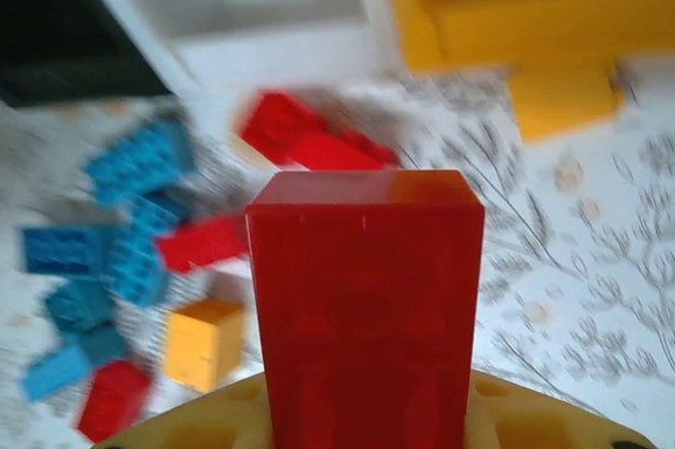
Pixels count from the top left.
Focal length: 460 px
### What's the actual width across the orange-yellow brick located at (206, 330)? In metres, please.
About 0.041 m.

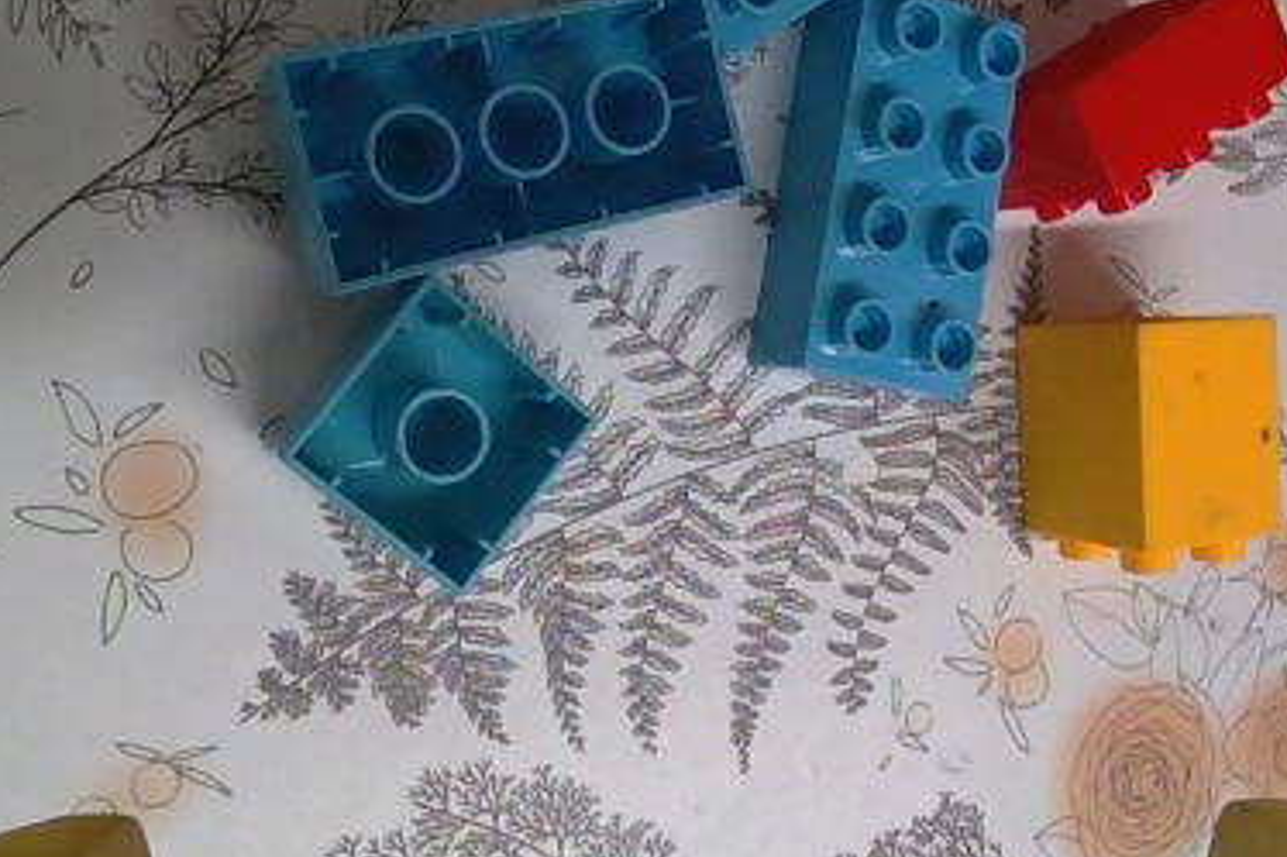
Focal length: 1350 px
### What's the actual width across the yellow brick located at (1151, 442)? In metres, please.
About 0.043 m.

